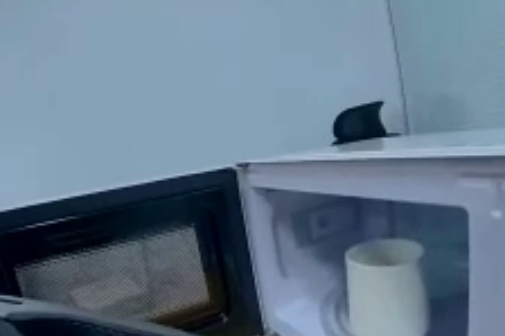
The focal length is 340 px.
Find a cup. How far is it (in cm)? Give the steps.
Location: (384, 287)
Edges: (349, 295), (428, 292)
Apparent size = sqrt((428 - 349)**2 + (295 - 292)**2) = 79 px
Actual size ~ 7.9 cm
Depth = focal length * actual size / apparent size = 340 * 7.9 / 79 = 34.0 cm
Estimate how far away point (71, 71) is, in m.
1.69
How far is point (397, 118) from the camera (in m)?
1.71
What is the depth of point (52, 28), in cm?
165.8
